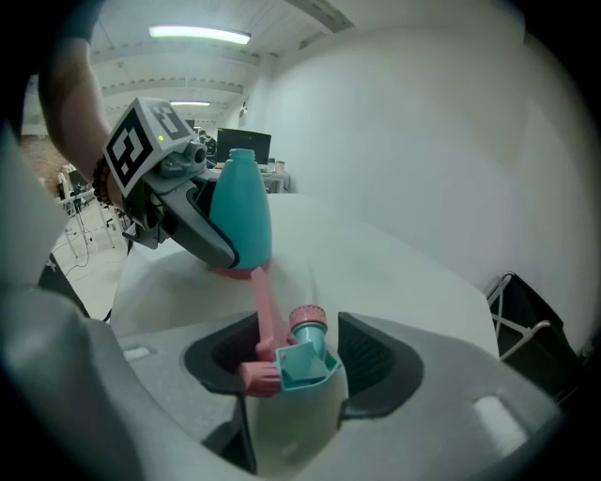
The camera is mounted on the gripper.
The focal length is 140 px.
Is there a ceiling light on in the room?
Yes, a ceiling light is on.
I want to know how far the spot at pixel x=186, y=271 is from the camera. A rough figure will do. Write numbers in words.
sixteen centimetres
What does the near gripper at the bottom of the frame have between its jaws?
It has a pink and teal spray nozzle head between its jaws.
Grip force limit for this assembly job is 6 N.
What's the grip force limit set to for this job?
The grip force limit is 6 N.
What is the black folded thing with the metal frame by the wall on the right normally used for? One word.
Sitting
